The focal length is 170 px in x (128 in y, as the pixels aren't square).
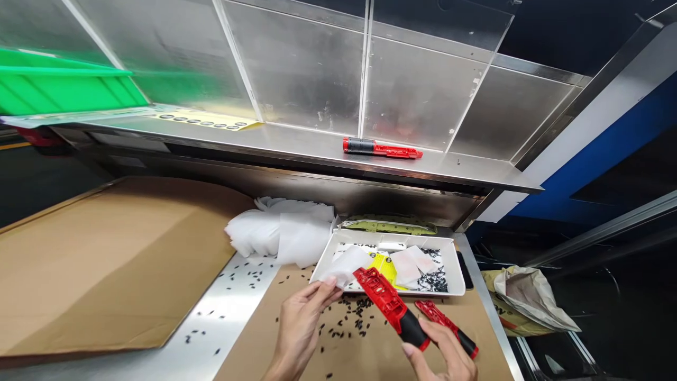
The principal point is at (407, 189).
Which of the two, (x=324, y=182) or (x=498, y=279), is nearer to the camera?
(x=324, y=182)

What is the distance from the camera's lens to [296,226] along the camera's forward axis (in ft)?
1.63

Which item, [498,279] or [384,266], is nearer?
[384,266]

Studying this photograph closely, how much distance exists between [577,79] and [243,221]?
898 mm

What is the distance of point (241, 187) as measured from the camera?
1.846 ft

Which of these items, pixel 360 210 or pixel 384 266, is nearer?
pixel 384 266

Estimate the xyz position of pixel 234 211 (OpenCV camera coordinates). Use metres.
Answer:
(-0.528, 0.090, 0.526)

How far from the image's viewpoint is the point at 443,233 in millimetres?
725

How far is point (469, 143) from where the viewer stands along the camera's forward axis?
442mm

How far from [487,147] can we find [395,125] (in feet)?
0.83

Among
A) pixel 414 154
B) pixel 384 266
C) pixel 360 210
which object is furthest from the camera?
pixel 360 210

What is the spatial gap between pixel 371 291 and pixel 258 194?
58.3cm

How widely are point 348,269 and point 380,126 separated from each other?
0.38 meters

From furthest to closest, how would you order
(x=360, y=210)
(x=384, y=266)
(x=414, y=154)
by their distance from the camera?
(x=360, y=210) > (x=384, y=266) > (x=414, y=154)

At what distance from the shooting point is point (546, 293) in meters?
0.81

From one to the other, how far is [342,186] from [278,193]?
0.752ft

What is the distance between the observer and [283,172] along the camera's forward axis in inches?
20.39

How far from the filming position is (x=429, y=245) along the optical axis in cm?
62.0

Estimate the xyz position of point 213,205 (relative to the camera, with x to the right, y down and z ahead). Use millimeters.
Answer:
(-557, 60, 494)

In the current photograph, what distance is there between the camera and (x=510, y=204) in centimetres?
62.6

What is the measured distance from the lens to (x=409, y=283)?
18.24 inches

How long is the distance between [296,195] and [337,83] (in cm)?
46.1

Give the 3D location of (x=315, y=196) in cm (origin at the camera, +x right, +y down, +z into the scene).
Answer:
(-31.5, 3.2, 59.0)
